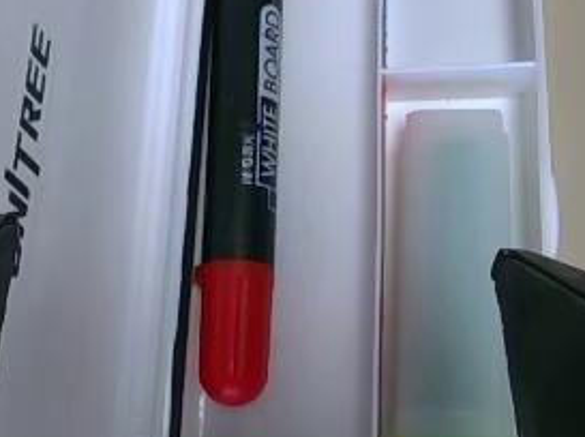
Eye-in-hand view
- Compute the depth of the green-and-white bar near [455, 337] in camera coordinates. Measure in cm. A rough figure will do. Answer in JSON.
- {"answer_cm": 19}
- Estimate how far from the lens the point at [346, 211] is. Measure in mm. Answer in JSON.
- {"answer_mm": 211}
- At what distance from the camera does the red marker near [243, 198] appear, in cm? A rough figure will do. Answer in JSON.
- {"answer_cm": 20}
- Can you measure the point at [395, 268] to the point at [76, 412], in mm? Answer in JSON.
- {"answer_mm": 81}
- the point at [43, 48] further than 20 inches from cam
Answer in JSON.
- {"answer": false}
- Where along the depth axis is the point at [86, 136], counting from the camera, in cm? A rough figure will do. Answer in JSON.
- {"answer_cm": 19}
